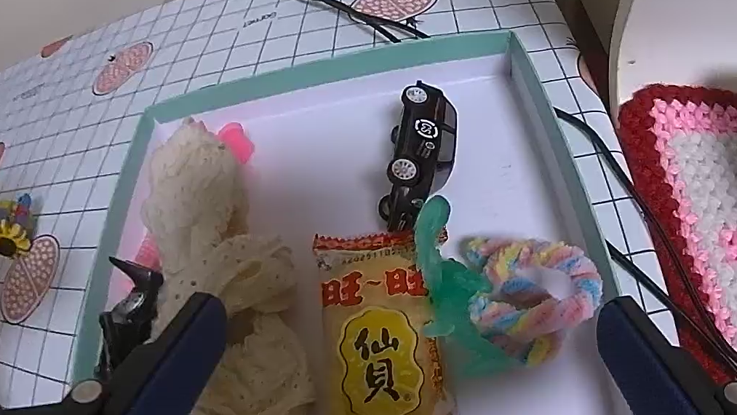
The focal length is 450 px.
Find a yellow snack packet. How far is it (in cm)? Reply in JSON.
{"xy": [393, 410], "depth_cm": 13.0}
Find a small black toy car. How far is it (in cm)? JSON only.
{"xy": [422, 140], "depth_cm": 19.3}
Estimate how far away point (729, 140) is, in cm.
21.4
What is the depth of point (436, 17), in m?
0.313
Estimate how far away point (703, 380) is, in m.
0.064
